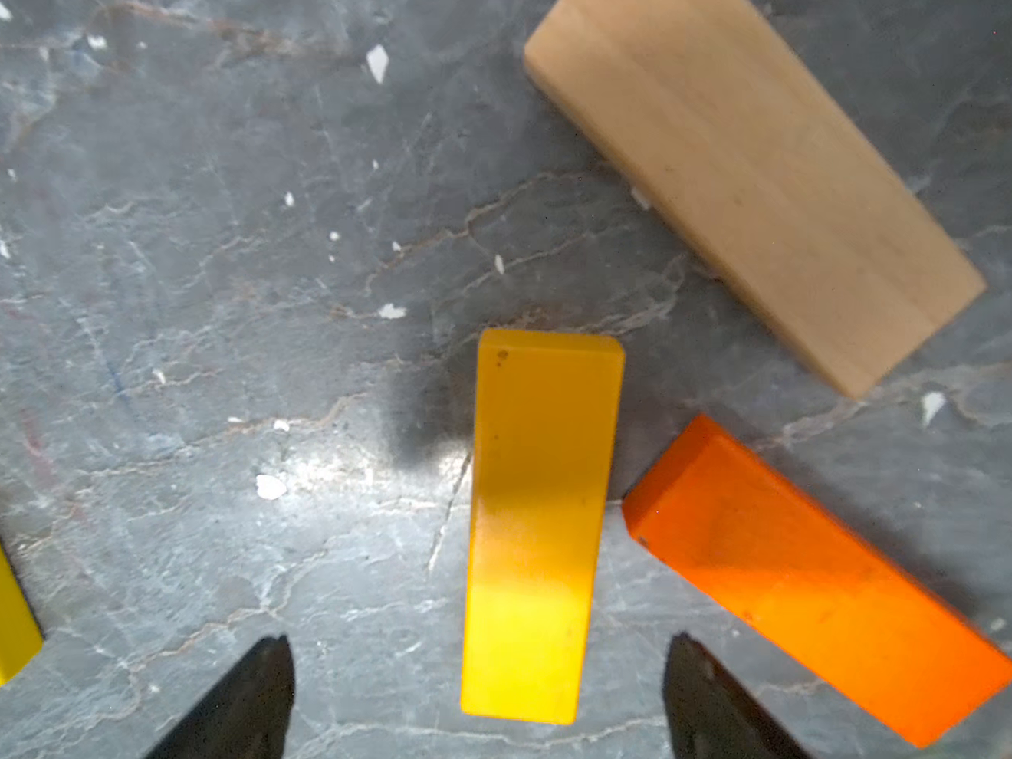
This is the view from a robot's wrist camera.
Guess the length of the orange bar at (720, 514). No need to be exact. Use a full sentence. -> The true length of the orange bar at (720, 514), not its pixel size, is 9 centimeters.
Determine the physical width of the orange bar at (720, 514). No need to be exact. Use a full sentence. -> To fit around the orange bar at (720, 514), the fingers should spread 3 centimeters.
